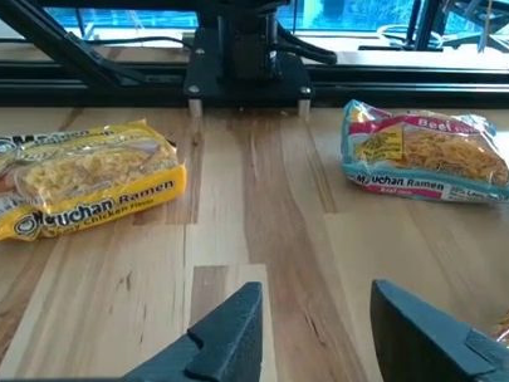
the packet at (58, 181) camera depth: 25.4cm
the packet at (58, 181) lateral side: left
